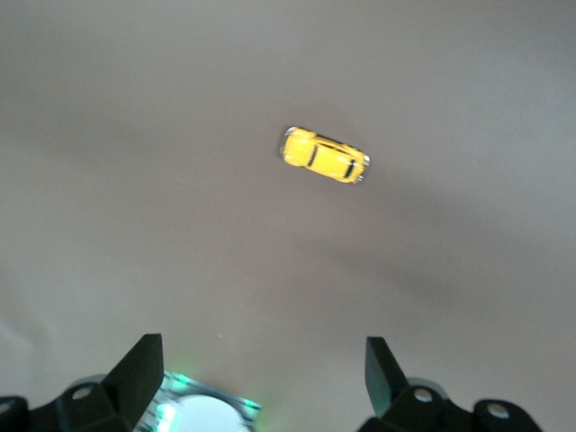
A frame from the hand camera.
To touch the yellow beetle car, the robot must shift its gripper 7.3 centimeters right, 9.7 centimeters up and 28.0 centimeters forward.
